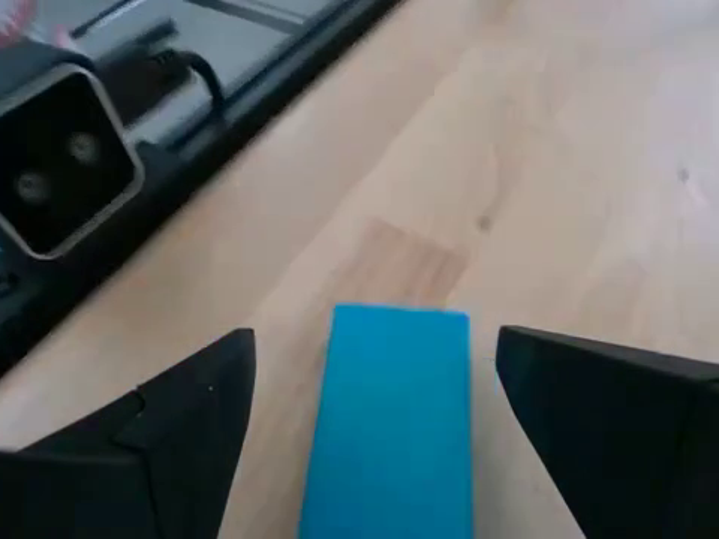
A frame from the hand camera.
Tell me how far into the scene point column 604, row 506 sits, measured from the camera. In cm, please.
7.6
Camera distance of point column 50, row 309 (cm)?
14.2
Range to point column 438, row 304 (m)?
0.146
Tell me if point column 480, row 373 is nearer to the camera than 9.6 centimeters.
No.
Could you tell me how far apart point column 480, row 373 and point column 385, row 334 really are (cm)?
3.1
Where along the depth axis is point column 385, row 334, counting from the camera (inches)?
4.8
